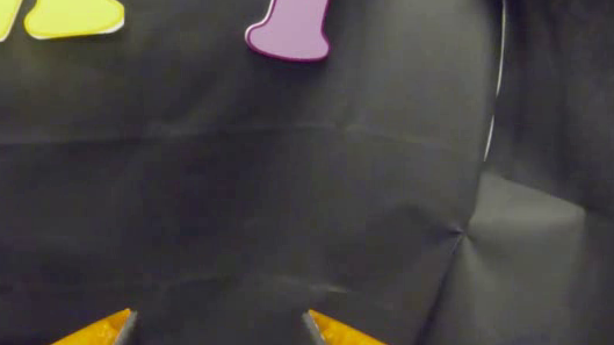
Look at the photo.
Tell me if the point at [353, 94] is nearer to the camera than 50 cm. No
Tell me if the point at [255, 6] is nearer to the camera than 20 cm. No
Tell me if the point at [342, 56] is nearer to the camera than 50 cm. No
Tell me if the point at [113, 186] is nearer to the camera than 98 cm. Yes
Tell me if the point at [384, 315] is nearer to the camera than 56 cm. No
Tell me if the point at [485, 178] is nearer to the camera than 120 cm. Yes
